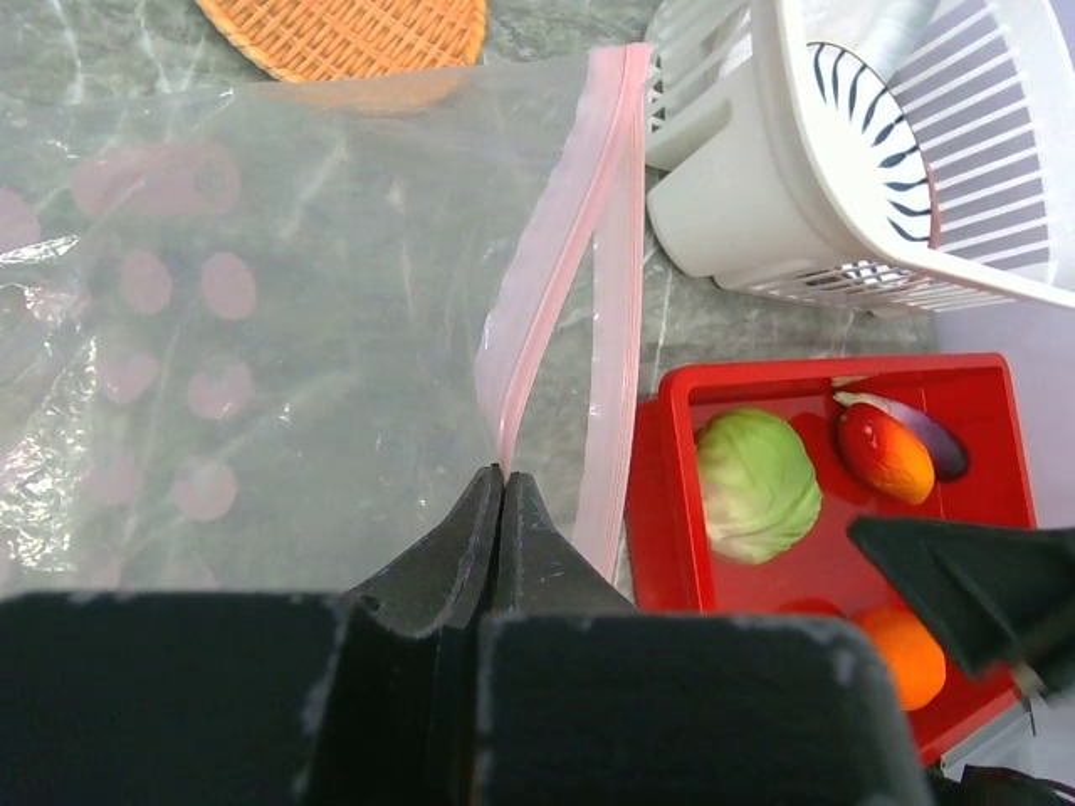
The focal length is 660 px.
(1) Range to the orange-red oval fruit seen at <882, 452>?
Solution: Roughly 52.6 cm from the viewpoint.
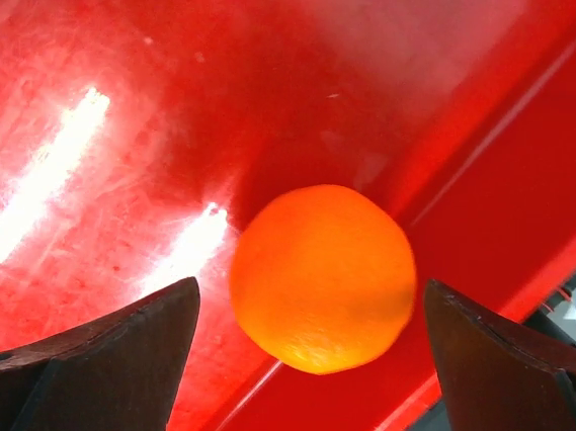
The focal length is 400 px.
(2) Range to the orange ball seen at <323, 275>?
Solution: Roughly 13.8 cm from the viewpoint.
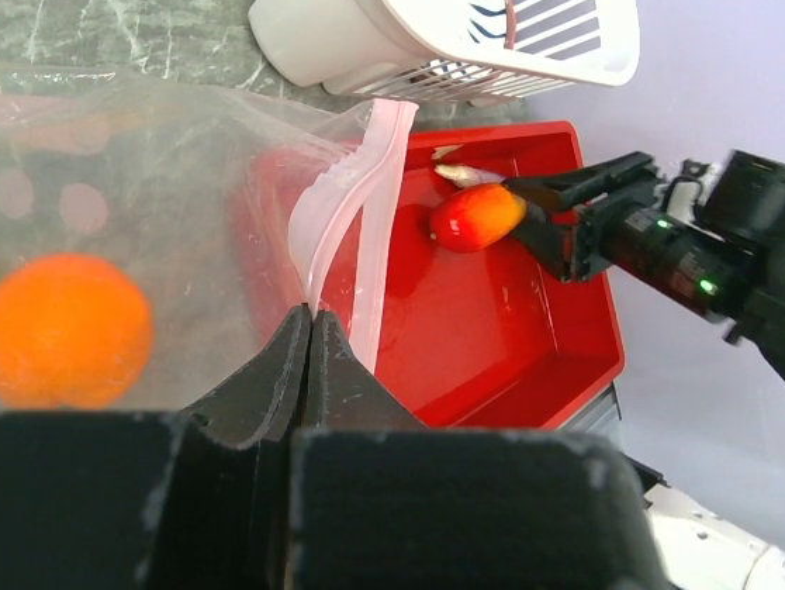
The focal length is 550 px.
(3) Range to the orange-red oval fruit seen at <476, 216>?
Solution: Roughly 50.3 cm from the viewpoint.
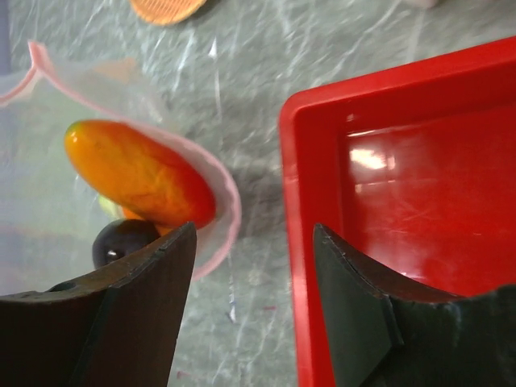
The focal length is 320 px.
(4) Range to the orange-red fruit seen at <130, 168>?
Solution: Roughly 18.0 cm from the viewpoint.
